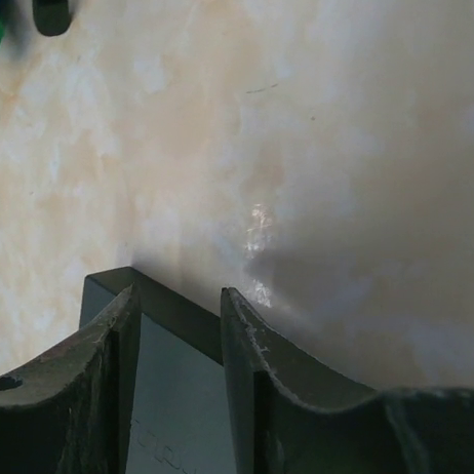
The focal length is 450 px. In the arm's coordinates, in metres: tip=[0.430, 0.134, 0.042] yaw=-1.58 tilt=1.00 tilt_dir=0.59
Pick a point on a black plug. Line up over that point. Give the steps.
Black plug: pixel (51, 10)
Spot straight below the gripper: (227, 285)
Gap right in the picture: about -0.084 m
Gap up in the picture: about 0.116 m
Picture right, in the arm's axes = (cos(yaw), sin(yaw)) = (cos(-1.58), sin(-1.58)) = (-0.009, -1.000)
Picture up, in the arm's axes = (-sin(yaw), cos(yaw)) = (1.000, -0.009)
Move = gap right * picture right + gap up * picture up = -0.084 * (-0.009, -1.000) + 0.116 * (1.000, -0.009) = (0.117, 0.083) m
Goal = tip + move = (0.430, 0.134) + (0.117, 0.083) = (0.547, 0.217) m
Distance to move = sqrt(0.117^2 + 0.083^2) = 0.143 m
Lined up before the move (within 0.02 m)? 0.143 >= 0.02, so no
